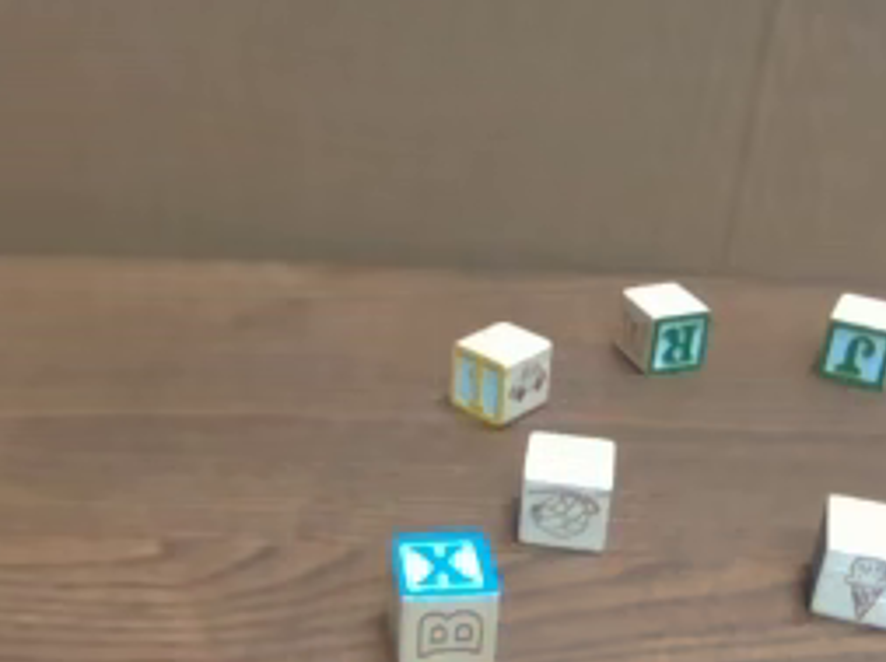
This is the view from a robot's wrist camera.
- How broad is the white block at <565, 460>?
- Something like 3.1 cm.
